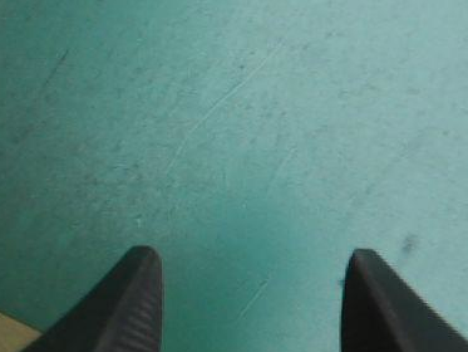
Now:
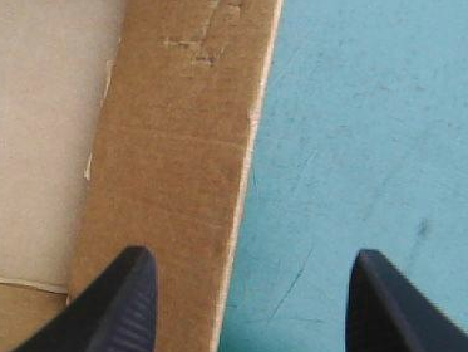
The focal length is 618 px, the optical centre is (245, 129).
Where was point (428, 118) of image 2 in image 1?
[422, 124]
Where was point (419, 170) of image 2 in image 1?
[408, 180]
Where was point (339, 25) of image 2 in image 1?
[329, 18]
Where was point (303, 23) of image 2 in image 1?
[289, 13]
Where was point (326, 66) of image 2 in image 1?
[312, 60]
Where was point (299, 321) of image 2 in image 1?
[259, 335]
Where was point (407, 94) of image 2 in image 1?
[399, 96]
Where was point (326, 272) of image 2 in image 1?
[295, 284]
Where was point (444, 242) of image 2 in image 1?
[432, 262]
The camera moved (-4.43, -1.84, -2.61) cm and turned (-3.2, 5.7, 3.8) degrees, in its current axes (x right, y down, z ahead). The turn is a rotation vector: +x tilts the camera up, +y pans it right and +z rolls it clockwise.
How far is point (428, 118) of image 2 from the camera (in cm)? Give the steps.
Same point in image 1: (422, 124)
Lens distortion: small
Corrected for the turn = (422, 124) rotated by (3.2, -5.7, -3.8) degrees = (356, 80)
Shift in x = 356 − 428 = -72 px
Pixels from centre = 356 − 245 = 111 px
Depth = (focal length × move right − pixels from centre × move ahead) / shift = (618 × (-4.43) − 111 × (-2.61)) / (-72) = (-2737.74 − (-289.71)) / (-72) = -2448.03 / (-72) = 34.0 cm
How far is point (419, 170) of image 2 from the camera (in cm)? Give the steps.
Same point in image 1: (408, 180)
Lens distortion: small
Corrected for the turn = (408, 180) rotated by (3.2, -5.7, -3.8) degrees = (345, 136)
Shift in x = 345 − 419 = -74 px
Pixels from centre = 345 − 245 = 100 px
Depth = (focal length × move right − pixels from centre × move ahead) / shift = (618 × (-4.43) − 100 × (-2.61)) / (-74) = (-2737.74 − (-261)) / (-74) = -2476.74 / (-74) = 33.5 cm
